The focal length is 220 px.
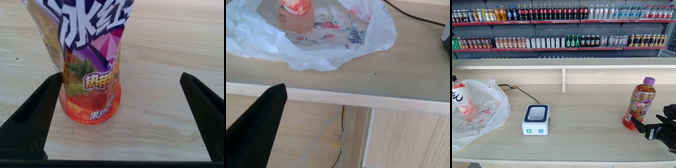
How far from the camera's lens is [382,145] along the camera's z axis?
325mm

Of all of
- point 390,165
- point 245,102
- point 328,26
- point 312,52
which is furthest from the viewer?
point 245,102

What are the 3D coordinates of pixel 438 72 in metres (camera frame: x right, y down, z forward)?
(0.151, -0.018, 0.325)

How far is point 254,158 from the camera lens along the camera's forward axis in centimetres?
8.6

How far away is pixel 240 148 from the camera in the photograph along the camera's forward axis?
0.082 m

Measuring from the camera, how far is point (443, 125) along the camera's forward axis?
29.2 cm

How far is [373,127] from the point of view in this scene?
0.308 meters

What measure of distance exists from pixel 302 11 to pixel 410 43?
202mm

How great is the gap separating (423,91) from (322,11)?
0.925 feet

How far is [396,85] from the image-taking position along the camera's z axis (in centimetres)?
29.5

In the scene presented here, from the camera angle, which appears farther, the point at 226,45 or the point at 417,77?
the point at 226,45

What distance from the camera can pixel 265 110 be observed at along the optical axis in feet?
0.330

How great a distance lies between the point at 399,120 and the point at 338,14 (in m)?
0.271

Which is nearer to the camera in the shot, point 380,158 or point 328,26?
point 380,158

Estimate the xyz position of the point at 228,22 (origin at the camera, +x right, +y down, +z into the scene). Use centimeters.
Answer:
(-17.4, -9.8, 38.0)

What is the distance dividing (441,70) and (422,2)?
0.370 m

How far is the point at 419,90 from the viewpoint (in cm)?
28.9

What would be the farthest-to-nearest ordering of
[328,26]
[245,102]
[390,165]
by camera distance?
[245,102], [328,26], [390,165]

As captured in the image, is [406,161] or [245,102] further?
[245,102]

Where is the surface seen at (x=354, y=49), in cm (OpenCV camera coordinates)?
(2.3, -4.7, 31.4)

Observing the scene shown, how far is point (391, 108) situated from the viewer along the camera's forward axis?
0.282m

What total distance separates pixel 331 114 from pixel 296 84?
0.629 m

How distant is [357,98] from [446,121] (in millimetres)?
127
